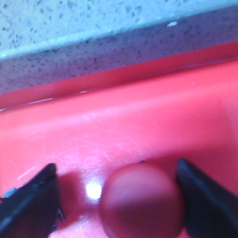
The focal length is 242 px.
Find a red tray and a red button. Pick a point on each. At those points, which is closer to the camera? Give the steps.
Red tray: pixel (132, 119), depth ≈ 19.0 cm
Red button: pixel (142, 201), depth ≈ 10.4 cm
Depths: 10.4 < 19.0
Answer: red button
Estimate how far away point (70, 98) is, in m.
0.200
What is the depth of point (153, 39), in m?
0.119
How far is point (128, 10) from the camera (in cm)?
10.9
